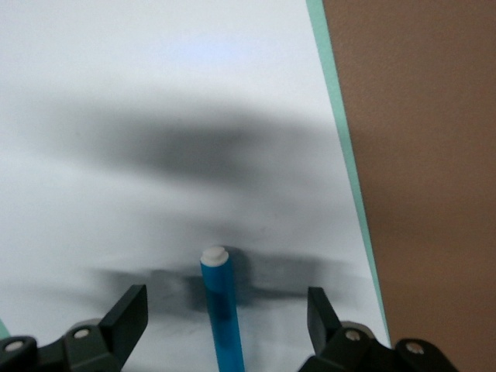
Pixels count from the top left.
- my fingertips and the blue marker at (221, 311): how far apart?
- 9 mm.
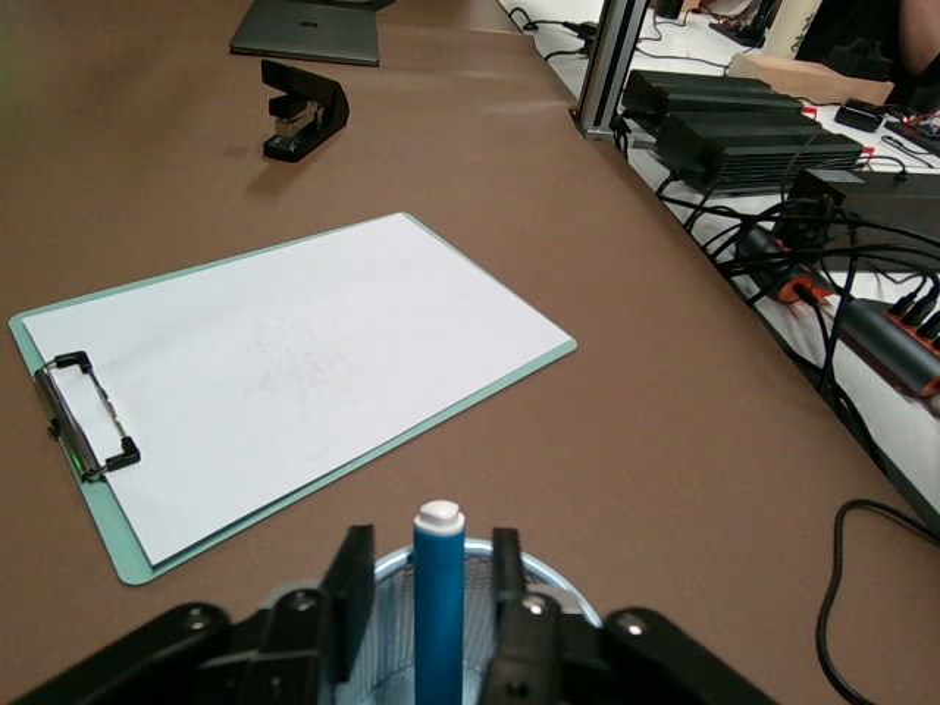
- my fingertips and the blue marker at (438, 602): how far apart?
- 11 mm.
